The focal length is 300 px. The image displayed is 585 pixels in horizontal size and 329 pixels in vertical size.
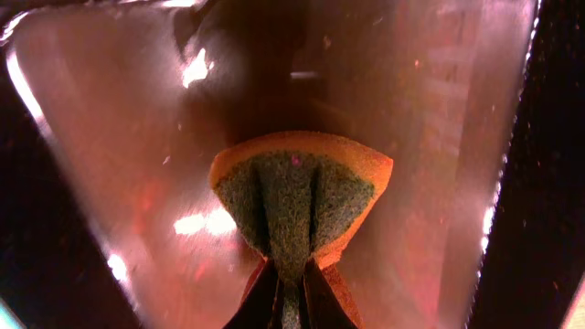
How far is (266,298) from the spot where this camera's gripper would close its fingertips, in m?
0.029

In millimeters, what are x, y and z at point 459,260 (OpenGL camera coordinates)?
(84, -49, -146)

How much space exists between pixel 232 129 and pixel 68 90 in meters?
0.056

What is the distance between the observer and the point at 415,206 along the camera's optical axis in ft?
0.433

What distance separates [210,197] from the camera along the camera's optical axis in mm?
121

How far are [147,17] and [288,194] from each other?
2.77 inches

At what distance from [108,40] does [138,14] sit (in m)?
0.013

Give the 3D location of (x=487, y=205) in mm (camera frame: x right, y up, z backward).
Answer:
(89, -19, -132)

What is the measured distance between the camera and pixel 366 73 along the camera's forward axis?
106 millimetres

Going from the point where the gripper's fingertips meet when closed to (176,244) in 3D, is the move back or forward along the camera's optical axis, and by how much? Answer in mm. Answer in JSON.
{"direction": "forward", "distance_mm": 35}

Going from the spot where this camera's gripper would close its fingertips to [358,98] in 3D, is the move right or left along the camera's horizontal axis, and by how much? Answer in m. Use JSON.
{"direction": "right", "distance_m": 0.026}

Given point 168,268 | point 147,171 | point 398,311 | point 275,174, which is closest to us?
point 275,174

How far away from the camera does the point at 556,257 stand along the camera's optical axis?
112 mm

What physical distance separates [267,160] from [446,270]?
4.74 inches

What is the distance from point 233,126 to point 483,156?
0.103 m

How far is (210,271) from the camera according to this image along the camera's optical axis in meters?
0.138

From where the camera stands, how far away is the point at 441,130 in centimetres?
11.8

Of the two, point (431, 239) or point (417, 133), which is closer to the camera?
point (417, 133)

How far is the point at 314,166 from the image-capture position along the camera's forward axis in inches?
3.34

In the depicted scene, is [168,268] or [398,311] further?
[398,311]

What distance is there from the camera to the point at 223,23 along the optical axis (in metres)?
0.094

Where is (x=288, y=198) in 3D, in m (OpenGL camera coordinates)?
(0.000, -0.010, -0.083)

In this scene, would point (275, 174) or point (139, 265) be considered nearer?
point (275, 174)

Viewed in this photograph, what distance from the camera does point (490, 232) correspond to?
0.448ft

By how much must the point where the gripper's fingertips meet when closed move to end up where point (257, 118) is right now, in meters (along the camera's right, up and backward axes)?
(-0.012, 0.051, -0.014)

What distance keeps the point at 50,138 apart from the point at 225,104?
0.207 feet

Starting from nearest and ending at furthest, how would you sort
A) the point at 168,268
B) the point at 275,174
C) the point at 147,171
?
the point at 275,174 < the point at 147,171 < the point at 168,268
